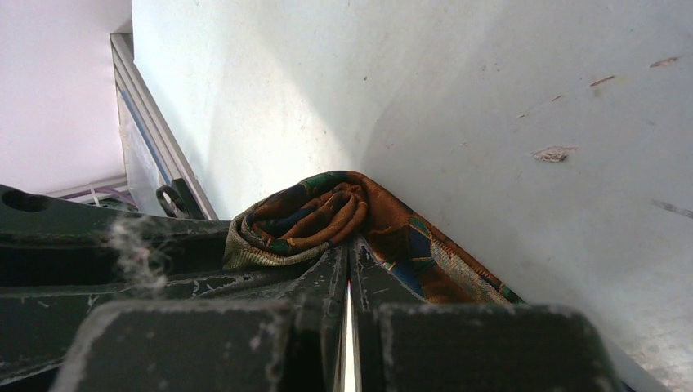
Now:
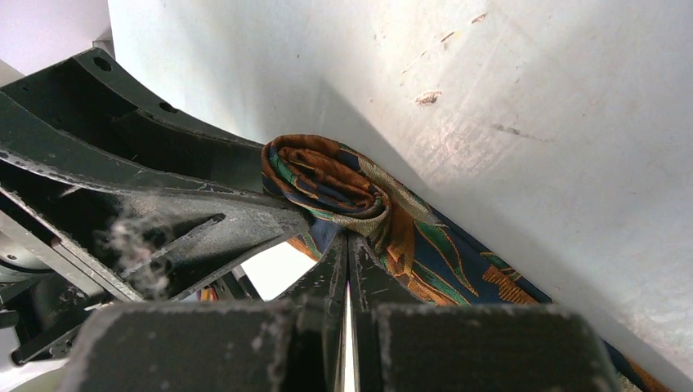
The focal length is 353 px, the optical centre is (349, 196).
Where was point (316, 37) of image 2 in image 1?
[395, 59]
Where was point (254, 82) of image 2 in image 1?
[302, 101]
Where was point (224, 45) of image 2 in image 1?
[268, 55]
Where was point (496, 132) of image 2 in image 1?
[662, 212]
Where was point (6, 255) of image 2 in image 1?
out of view
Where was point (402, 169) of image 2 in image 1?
[497, 232]
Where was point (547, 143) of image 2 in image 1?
out of view
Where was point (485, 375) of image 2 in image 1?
on the gripper
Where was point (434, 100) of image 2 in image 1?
[564, 157]
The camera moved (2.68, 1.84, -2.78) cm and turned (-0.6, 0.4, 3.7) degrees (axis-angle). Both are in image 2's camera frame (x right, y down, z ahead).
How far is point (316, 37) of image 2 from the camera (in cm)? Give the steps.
Match in image 1: (395, 59)
Lens distortion: small
With the camera's turn undone = (395, 59) rotated by (0.6, -0.4, -3.7) degrees = (384, 52)
Parallax in x = 384 - 316 = 68 px
Pixels from centre = 384 - 349 = 35 px
Depth = (focal length * move right - pixels from centre * move ahead) / parallax = (353 * 2.68 - 35 * (-2.78)) / 68 = (946.04 - (-97.3)) / 68 = 1043.34 / 68 = 15.3 cm
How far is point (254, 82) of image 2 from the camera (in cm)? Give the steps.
Match in image 1: (302, 101)
Lens distortion: small
With the camera's turn undone = (302, 101) rotated by (0.6, -0.4, -3.7) degrees = (293, 100)
Parallax in x = 293 - 254 = 39 px
Pixels from centre = 293 - 349 = -56 px
Depth = (focal length * move right - pixels from centre * move ahead) / parallax = (353 * 2.68 - (-56) * (-2.78)) / 39 = (946.04 - 155.68) / 39 = 790.36 / 39 = 20.3 cm
